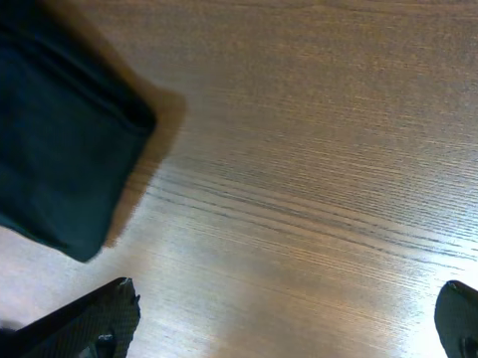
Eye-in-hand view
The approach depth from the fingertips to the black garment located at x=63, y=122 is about 22.9 cm.
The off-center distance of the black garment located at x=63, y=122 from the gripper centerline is 21.7 cm to the left.
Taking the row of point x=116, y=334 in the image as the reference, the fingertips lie above it.
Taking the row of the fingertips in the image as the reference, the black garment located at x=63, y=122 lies above it.
